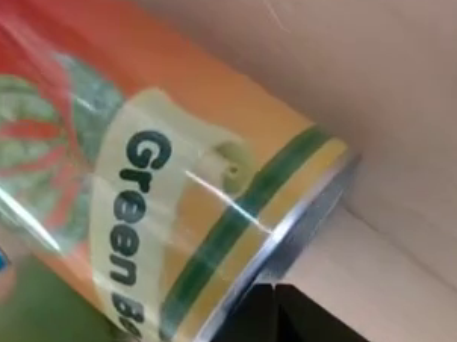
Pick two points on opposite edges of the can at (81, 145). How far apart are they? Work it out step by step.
Physical span ≈ 5.5 cm
Edges: (21, 230), (167, 25)
Span in pixels = √((167 - 21)² + (230 - 25)²) = 252 px
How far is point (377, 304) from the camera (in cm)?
14.5
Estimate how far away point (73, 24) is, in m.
0.102
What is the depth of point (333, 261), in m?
0.146
